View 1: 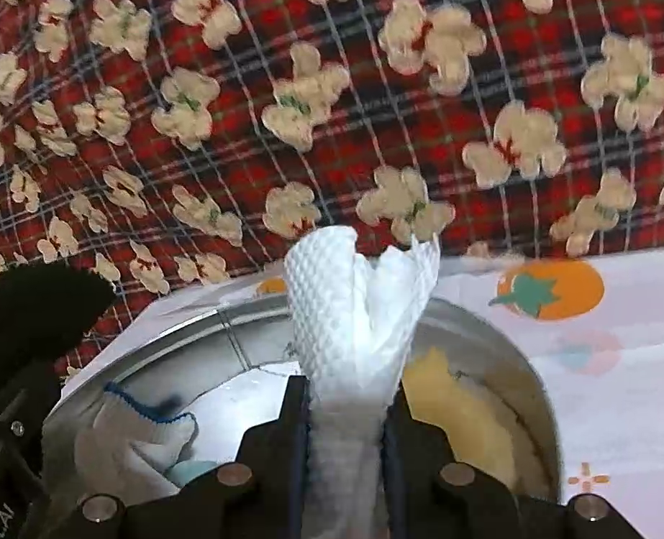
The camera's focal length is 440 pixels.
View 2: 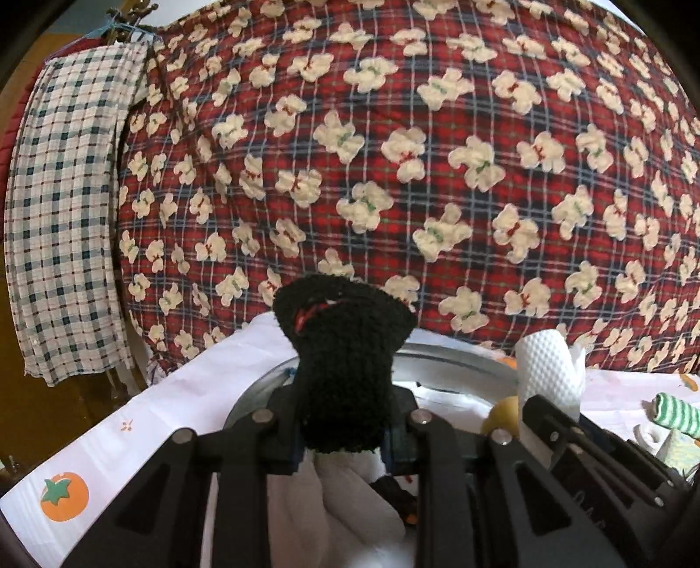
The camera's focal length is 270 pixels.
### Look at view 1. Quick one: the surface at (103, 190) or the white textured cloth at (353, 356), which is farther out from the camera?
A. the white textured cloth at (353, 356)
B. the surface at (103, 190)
B. the surface at (103, 190)

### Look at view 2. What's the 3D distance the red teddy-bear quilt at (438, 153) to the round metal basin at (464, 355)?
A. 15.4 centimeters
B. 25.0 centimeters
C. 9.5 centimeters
B. 25.0 centimeters

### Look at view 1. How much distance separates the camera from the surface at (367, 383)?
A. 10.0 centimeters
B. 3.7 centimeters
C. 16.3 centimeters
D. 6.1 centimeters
A. 10.0 centimeters

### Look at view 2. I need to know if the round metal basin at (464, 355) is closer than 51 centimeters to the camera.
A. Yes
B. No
A. Yes

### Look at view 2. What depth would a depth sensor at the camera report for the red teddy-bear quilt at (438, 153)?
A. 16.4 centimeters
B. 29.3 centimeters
B. 29.3 centimeters

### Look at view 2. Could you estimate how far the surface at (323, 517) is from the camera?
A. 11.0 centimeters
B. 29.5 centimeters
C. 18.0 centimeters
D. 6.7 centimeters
A. 11.0 centimeters

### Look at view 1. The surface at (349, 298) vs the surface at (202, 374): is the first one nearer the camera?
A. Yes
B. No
A. Yes

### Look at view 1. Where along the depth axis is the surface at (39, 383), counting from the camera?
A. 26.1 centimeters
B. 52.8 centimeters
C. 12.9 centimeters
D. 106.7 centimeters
C. 12.9 centimeters

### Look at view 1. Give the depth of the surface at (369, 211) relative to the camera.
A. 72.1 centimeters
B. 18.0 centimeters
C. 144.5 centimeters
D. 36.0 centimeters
D. 36.0 centimeters

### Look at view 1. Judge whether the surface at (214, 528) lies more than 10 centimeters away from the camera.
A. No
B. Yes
A. No

